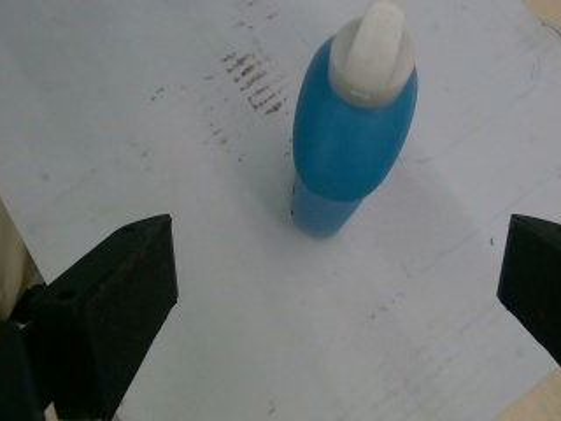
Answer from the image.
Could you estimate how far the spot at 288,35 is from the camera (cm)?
35.8 centimeters
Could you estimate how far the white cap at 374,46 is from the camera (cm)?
13.5 centimeters
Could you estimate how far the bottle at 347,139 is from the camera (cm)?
15.9 centimeters
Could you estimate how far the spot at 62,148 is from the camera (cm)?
34.4 centimeters
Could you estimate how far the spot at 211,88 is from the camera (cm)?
35.0 centimeters
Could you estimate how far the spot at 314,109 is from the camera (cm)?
16.1 centimeters
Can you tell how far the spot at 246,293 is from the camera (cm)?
31.4 centimeters
